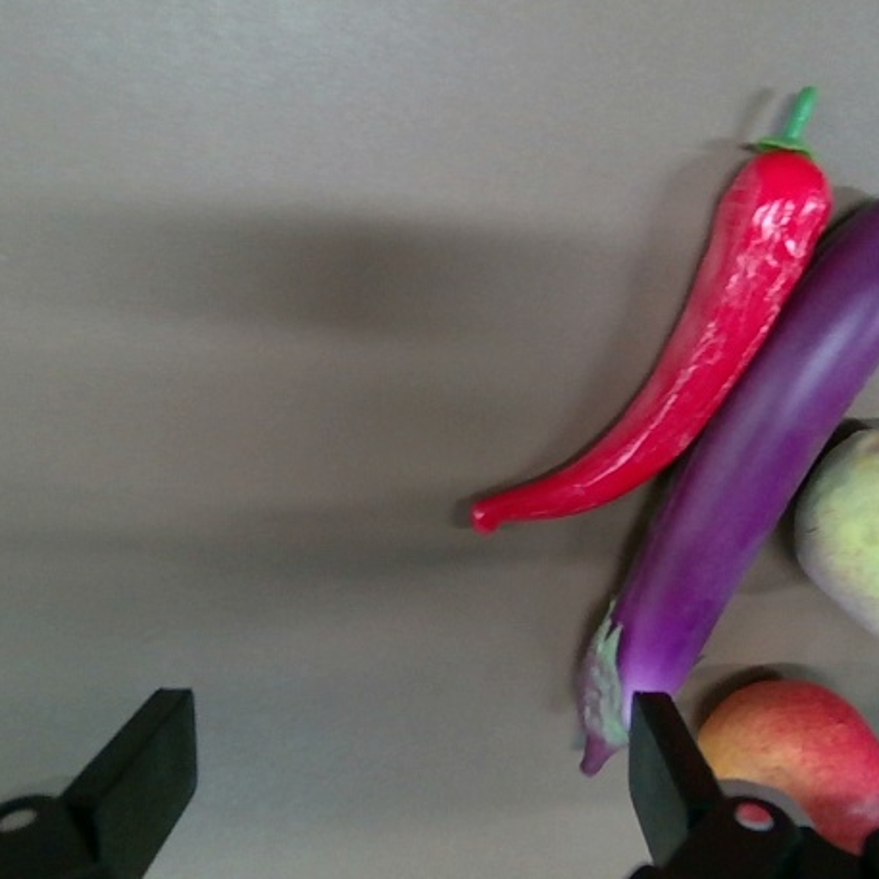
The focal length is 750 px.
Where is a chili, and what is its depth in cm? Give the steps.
Location: (668, 370)
Endpoints: (545, 518), (822, 173)
Size in pixels = sqrt((822 - 545)^2 + (518 - 173)^2) = 442 px
Physical size: about 13.9 cm
Distance = focal length * physical size / size in pixels = 750 * 13.9 / 442 = 23.6 cm
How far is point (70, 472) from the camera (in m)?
0.237
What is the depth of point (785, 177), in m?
0.218
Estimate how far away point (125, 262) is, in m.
0.216
